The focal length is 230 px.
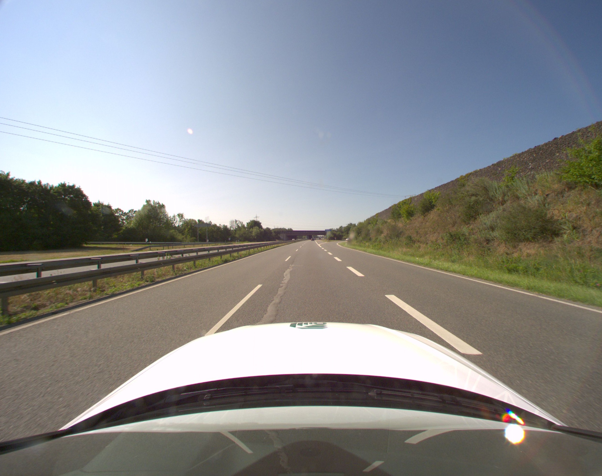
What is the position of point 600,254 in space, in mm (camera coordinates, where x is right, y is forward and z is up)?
(10249, 7809, -611)

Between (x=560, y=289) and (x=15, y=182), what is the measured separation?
54.1 meters

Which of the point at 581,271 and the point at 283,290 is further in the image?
the point at 581,271

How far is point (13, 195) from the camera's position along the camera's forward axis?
2961 centimetres

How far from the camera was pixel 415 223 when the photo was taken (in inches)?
1042

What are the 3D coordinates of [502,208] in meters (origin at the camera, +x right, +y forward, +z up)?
(12.43, 14.22, 1.77)

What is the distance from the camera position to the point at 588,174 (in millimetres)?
9927

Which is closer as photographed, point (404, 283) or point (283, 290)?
point (283, 290)

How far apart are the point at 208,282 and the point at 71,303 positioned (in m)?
3.34

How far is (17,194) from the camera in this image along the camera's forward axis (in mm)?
30485

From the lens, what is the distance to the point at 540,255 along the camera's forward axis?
31.3 feet

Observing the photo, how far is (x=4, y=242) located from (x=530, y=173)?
5387 centimetres

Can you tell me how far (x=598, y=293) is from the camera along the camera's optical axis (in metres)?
5.90

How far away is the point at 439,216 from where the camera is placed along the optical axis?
21775mm

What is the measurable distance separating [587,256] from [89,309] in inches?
611

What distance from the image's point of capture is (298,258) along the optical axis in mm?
17144

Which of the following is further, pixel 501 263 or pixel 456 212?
pixel 456 212

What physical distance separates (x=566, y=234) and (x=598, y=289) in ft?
13.1

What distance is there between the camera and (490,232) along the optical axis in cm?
1328

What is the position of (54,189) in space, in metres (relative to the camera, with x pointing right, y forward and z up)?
(-39.51, 35.45, 7.34)

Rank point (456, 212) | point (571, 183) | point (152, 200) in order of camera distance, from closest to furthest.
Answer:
point (571, 183) < point (456, 212) < point (152, 200)

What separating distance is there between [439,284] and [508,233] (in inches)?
298

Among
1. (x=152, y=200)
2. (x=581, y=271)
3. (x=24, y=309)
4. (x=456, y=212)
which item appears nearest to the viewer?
(x=24, y=309)
